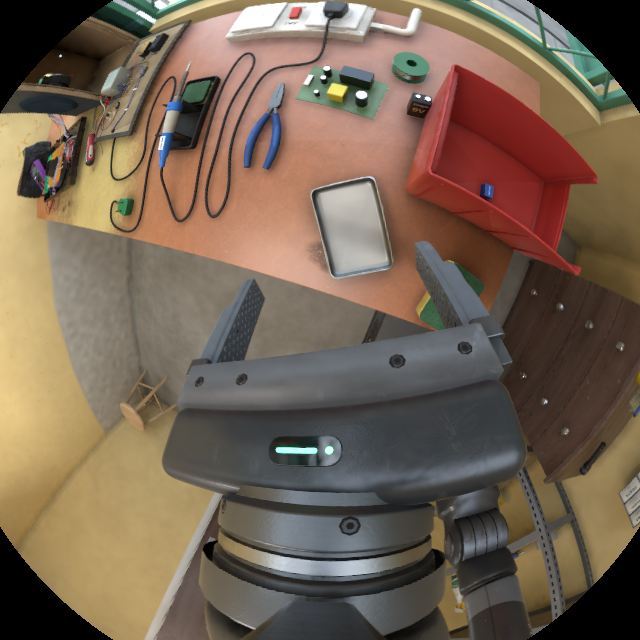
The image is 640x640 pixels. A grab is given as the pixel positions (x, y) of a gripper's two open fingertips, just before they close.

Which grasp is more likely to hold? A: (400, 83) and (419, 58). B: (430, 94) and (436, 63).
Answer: A

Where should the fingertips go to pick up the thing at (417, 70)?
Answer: [[385, 62], [433, 78]]

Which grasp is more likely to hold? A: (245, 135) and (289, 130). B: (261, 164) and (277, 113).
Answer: A

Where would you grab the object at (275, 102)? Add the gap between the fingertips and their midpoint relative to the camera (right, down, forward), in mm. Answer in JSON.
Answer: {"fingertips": [[252, 124], [291, 124]], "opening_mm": 63, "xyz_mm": [-72, -288, 246]}

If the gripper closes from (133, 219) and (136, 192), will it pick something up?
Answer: No

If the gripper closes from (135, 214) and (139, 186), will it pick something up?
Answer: No

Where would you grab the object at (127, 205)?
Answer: [[126, 219], [128, 193]]

